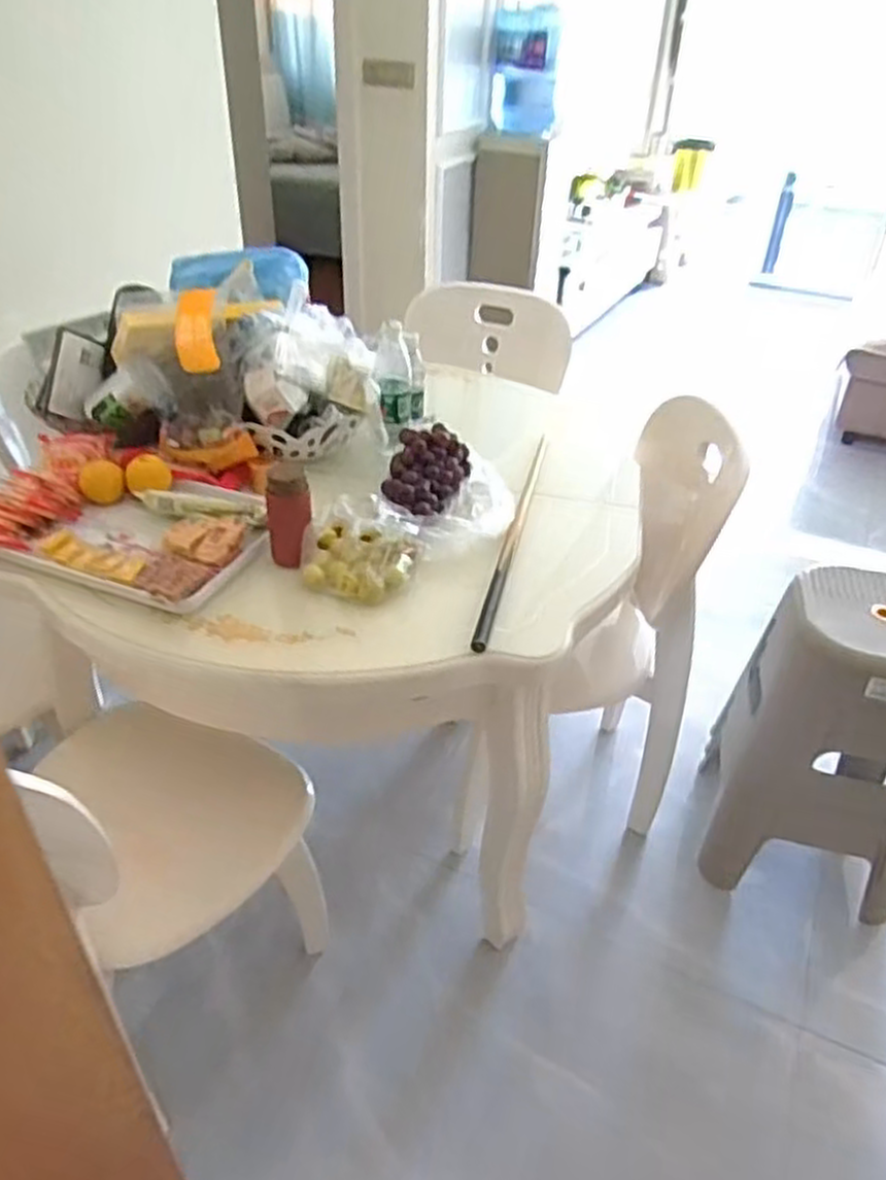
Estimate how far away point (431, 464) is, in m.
1.19
